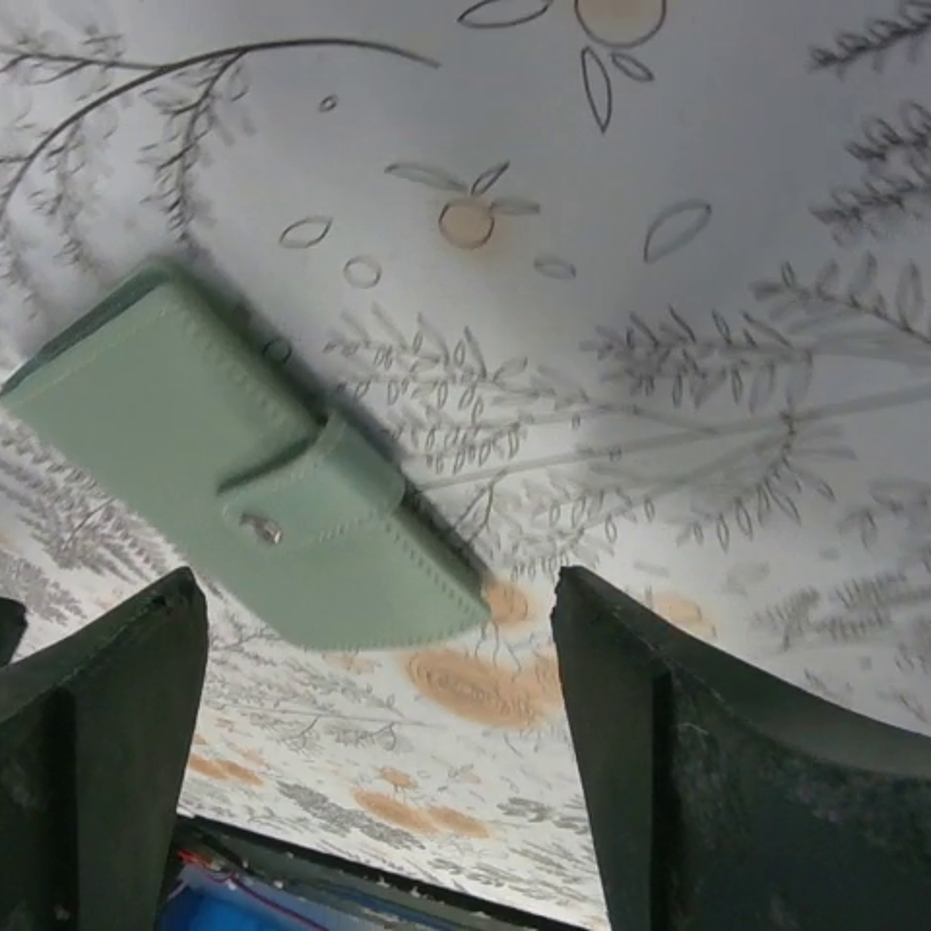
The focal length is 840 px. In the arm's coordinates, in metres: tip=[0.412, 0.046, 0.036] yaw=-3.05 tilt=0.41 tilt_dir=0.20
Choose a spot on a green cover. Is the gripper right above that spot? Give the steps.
Green cover: at (150, 392)
Spot straight below the gripper: (443, 452)
Offset right in the picture ≈ -0.056 m
Offset up in the picture ≈ 0.008 m
Picture right, in the arm's axes = (cos(yaw), sin(yaw)) = (cos(-3.05), sin(-3.05)) = (-0.996, -0.091)
Picture up, in the arm's axes = (-sin(yaw), cos(yaw)) = (0.091, -0.996)
Move = offset right × picture right + offset up × picture up = -0.056 × (-0.996, -0.091) + 0.008 × (0.091, -0.996) = (0.057, -0.003) m
Goal = tip + move = (0.412, 0.046) + (0.057, -0.003) = (0.469, 0.043) m
Distance to move = √(0.057² + (-0.003)²) = 0.057 m
Lined up (within 0.02 m)? 0.057 ≥ 0.02, so no
